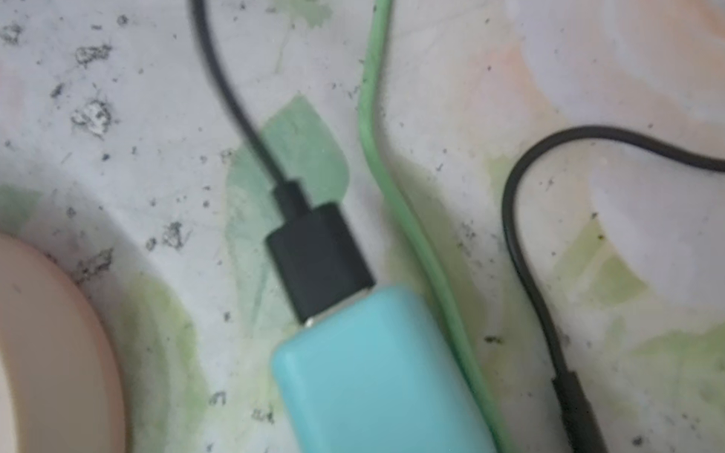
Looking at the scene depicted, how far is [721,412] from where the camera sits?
9.8 cm

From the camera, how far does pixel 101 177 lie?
137mm

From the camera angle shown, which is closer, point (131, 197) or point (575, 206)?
point (575, 206)

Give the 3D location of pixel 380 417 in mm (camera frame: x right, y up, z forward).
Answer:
(3, -27, 75)

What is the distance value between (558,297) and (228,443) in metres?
0.08

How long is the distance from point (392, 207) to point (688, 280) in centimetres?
7.0

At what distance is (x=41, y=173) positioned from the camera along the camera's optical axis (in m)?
0.14

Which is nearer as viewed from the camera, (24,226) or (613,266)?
(613,266)

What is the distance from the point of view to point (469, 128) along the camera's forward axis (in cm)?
11.8

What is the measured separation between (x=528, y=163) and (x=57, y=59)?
0.12 meters

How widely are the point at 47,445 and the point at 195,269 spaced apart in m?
0.04

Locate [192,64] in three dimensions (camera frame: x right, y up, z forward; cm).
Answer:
(-4.2, 3.9, 13.6)

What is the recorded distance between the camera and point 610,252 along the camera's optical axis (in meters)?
0.11

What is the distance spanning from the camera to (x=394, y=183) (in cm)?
12.0

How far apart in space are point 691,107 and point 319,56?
0.09 meters

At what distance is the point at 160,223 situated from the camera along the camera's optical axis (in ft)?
0.43

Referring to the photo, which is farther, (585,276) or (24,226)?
(24,226)

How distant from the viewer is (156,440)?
0.408 ft

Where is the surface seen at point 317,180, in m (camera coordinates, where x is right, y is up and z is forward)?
(-0.010, 0.010, 0.125)

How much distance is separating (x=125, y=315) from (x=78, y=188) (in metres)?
0.03

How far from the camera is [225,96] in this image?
0.13 meters
